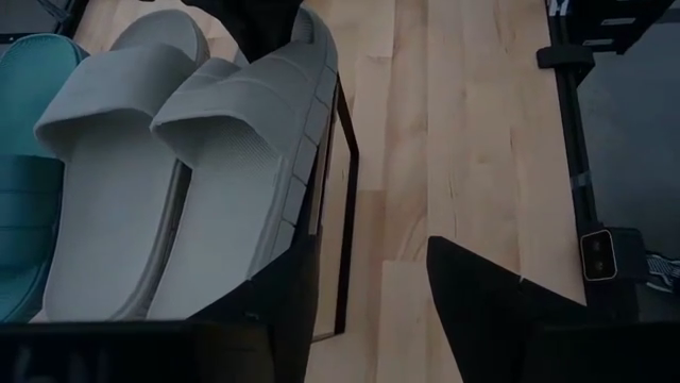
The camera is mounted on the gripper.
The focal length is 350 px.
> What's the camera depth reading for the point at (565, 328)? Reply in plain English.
That's 2.0 inches.
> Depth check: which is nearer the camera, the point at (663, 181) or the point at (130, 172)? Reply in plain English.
The point at (130, 172) is nearer the lens.
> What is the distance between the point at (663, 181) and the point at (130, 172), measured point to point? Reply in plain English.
Around 62.3 inches.
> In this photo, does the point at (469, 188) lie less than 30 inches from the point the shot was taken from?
Yep.
